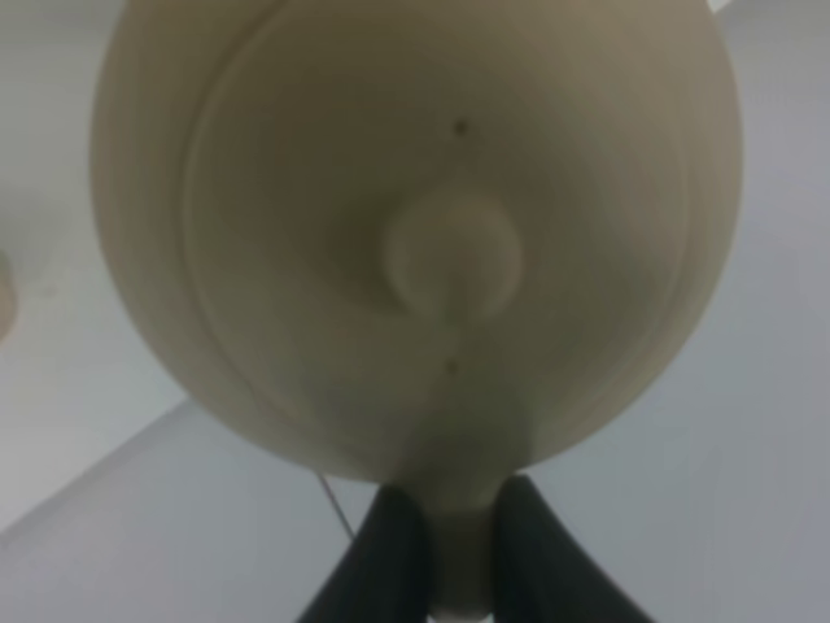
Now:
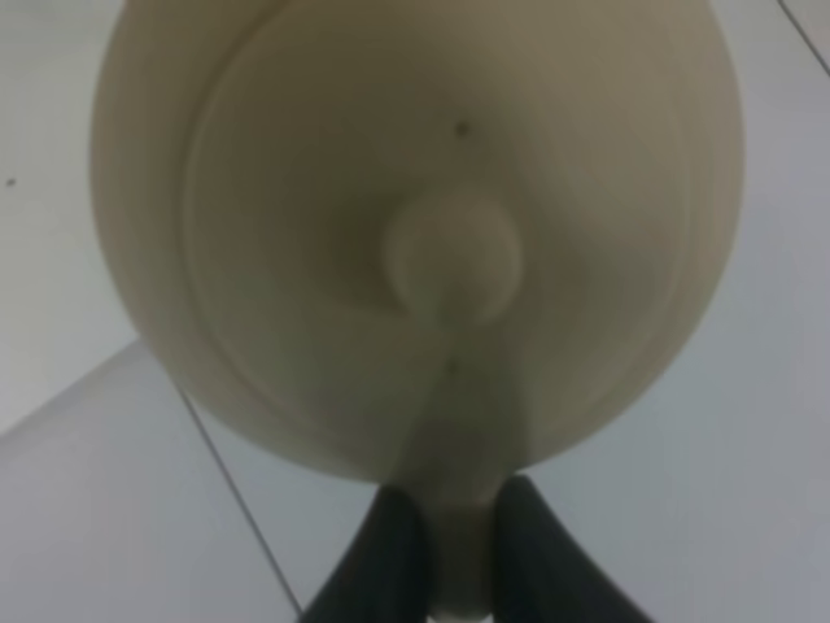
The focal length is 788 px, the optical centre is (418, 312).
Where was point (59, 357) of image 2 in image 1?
[164, 379]
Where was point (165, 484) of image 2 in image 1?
[266, 506]
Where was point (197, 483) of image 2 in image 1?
[298, 505]
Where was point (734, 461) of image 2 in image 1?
out of view
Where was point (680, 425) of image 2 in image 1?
[809, 448]
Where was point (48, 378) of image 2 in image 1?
[154, 400]
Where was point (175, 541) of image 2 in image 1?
[277, 564]
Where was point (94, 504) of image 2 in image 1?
[197, 525]
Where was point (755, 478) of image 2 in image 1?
out of view
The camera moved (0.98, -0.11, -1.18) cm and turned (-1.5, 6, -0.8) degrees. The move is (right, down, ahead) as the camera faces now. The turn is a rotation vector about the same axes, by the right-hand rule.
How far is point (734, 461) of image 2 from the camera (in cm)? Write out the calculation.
Same point in image 1: out of view, so can't triangulate
Depth by eye ~ 42.3 cm
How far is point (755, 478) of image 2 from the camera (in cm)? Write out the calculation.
Same point in image 1: out of view, so can't triangulate
Depth by eye ~ 42.1 cm
